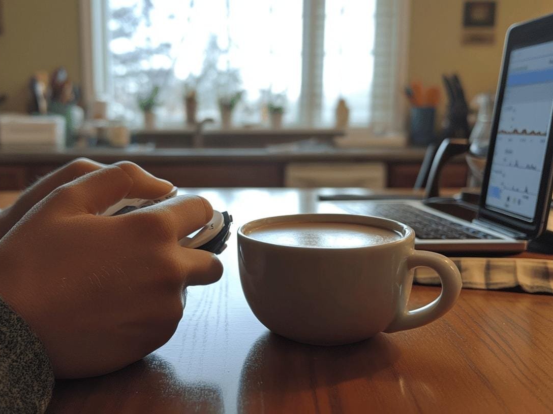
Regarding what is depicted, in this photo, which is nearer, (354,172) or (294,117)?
(354,172)

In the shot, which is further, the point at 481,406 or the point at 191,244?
the point at 191,244

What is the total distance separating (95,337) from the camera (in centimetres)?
32

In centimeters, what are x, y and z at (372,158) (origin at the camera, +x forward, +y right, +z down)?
(220, 41, -21)

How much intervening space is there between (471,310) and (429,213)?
311 millimetres

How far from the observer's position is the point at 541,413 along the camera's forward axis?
0.29 metres

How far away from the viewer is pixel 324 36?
113 inches

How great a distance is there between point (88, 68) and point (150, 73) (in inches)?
12.8

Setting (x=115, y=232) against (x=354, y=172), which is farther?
(x=354, y=172)

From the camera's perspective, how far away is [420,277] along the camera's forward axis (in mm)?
536

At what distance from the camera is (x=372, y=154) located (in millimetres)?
2190

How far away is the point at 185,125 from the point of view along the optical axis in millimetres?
2852

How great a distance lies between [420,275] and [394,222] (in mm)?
147

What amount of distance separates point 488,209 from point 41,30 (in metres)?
2.66

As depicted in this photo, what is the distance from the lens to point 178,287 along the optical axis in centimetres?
35

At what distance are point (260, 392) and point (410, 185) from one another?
78.5 inches

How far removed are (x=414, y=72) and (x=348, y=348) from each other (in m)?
2.74

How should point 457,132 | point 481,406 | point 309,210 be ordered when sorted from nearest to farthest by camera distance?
1. point 481,406
2. point 309,210
3. point 457,132

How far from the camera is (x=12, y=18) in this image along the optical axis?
265 centimetres

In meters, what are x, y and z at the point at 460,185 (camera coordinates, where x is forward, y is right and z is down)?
(2.27, 0.80, -0.09)

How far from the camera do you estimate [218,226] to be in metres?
0.40

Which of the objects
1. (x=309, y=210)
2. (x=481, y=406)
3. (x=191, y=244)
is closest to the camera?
(x=481, y=406)

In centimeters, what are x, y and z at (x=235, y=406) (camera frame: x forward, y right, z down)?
(30, -2, 12)
